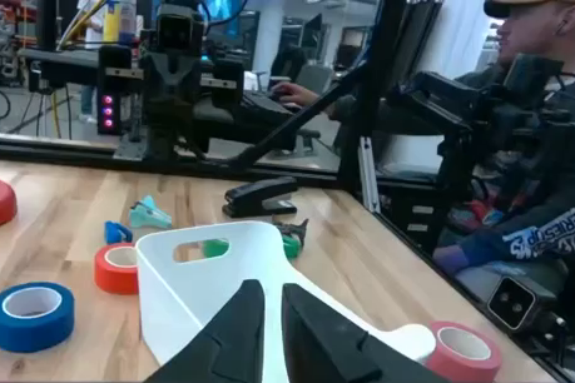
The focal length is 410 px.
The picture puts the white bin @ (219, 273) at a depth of 0.351m.
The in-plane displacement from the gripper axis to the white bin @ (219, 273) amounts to 0.024m to the left and 0.100m down.
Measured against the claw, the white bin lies left.
